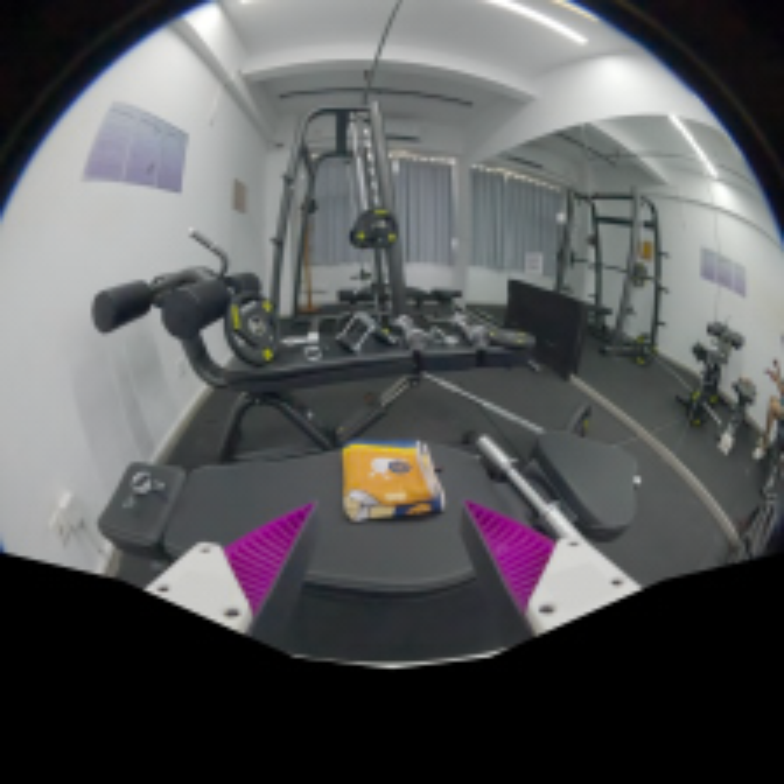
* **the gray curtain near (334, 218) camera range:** 420 centimeters
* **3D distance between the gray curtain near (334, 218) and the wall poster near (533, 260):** 310 centimeters
